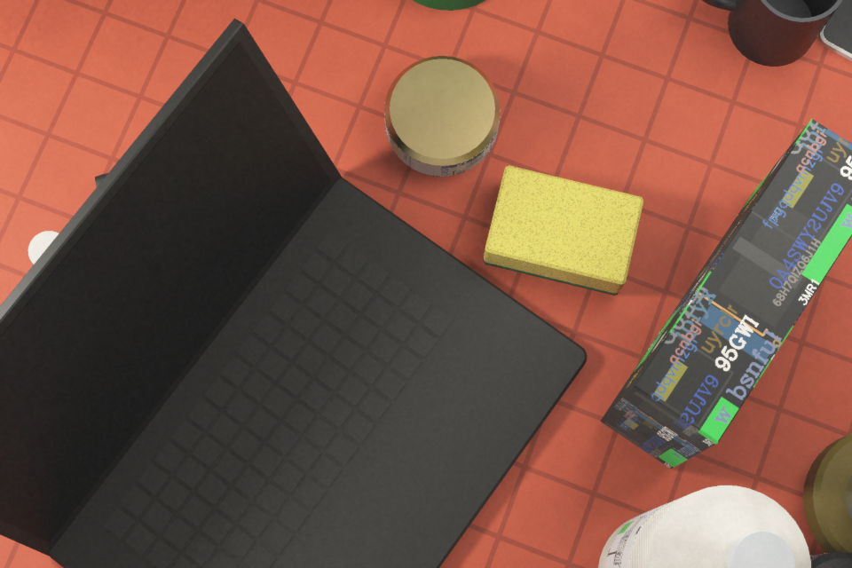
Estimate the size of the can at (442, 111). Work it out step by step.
True size: about 8.8 cm
Edges: (442, 56), (442, 176)
Size in the image = 176 - 56 = 120 px
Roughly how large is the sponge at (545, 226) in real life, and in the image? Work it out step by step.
True size: about 10.1 cm
Edges: (494, 214), (633, 247)
Size in the image = sqrt((633 - 494)^2 + (247 - 214)^2) = 143 px
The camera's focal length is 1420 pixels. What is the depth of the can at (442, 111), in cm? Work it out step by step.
Distance from the camera = focal length * true size / size in the image = 1420 * 8.8 / 120 = 104.1 cm
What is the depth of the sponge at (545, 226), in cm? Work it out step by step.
Distance from the camera = focal length * true size / size in the image = 1420 * 10.1 / 143 = 100.3 cm
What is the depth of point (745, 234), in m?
0.879
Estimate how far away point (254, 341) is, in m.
1.022
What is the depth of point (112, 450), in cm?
98.8
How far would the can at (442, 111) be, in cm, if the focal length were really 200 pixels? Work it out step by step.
Distance from the camera = focal length * true size / size in the image = 200 * 8.8 / 120 = 14.7 cm
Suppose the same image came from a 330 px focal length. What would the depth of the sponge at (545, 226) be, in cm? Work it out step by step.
Distance from the camera = focal length * true size / size in the image = 330 * 10.1 / 143 = 23.3 cm
